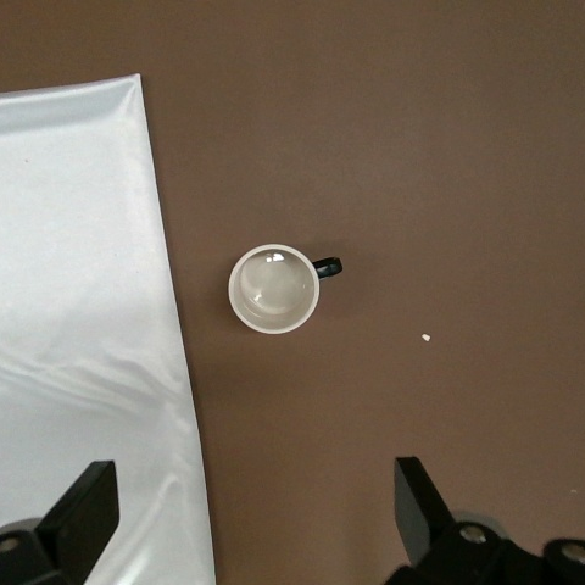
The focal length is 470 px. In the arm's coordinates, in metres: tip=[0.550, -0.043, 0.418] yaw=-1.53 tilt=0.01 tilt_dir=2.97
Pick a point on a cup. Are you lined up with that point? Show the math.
Cup: pixel (273, 283)
Spot straight below the gripper: (276, 301)
Error right in the image ~ -0.003 m
Error up in the image ~ 0.022 m
Image right, in the arm's axes = (cos(yaw), sin(yaw)) = (cos(-1.53), sin(-1.53)) = (0.041, -0.999)
Image up, in the arm's axes = (-sin(yaw), cos(yaw)) = (0.999, 0.041)
Move = error right * image right + error up * image up = -0.003 * (0.041, -0.999) + 0.022 * (0.999, 0.041) = (0.022, 0.004) m
Target = tip + move = (0.550, -0.043) + (0.022, 0.004) = (0.572, -0.039) m
Length of the move = sqrt(0.022**2 + 0.004**2) = 0.022 m
Lined up (within 0.02 m)? 0.022 >= 0.02, so no
